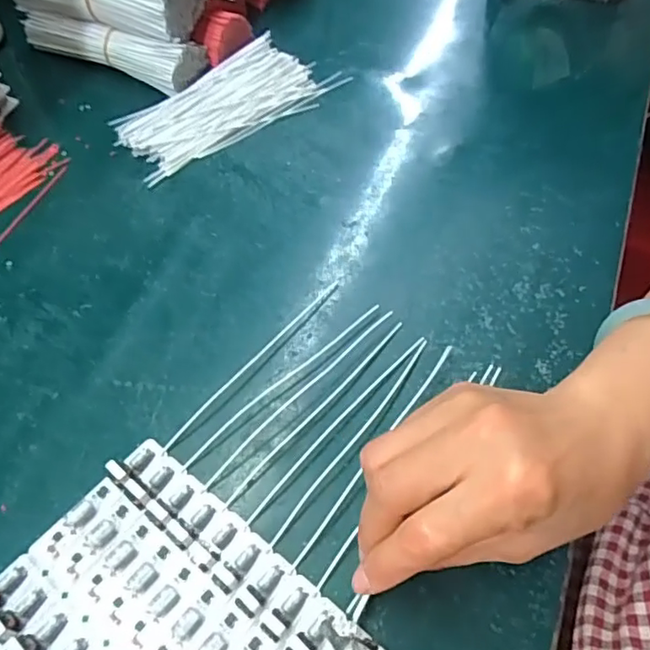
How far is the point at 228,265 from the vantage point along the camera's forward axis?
1.207ft

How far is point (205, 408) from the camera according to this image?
31.5 centimetres

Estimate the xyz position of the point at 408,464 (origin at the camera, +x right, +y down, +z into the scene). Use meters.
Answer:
(0.034, 0.056, 0.232)

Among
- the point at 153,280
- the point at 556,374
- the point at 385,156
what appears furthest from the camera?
the point at 385,156

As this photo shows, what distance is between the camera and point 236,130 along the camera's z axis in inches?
17.12

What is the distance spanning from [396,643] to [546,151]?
34.1cm

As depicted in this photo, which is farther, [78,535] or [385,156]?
[385,156]

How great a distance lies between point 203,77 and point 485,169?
226 mm

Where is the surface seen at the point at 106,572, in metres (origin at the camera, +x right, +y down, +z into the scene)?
(-0.100, 0.114, 0.270)

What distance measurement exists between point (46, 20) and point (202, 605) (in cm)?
45.8

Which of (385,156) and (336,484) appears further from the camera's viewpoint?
(385,156)

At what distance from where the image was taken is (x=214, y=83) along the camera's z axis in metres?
0.46

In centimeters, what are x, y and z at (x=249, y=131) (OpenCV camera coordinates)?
(-5.5, -14.4, 43.8)

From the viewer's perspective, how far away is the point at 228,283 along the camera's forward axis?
362 millimetres

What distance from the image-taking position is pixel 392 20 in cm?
51.6

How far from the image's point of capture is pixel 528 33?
532 mm

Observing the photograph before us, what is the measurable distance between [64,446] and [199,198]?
186 millimetres

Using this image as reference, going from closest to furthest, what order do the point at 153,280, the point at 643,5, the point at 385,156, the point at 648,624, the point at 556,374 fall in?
the point at 648,624, the point at 556,374, the point at 153,280, the point at 385,156, the point at 643,5

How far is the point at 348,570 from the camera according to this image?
269 mm

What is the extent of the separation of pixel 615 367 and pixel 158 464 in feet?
0.75

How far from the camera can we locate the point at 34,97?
46.9cm

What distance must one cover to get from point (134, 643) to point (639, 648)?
0.23 metres

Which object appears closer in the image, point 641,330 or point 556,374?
point 641,330
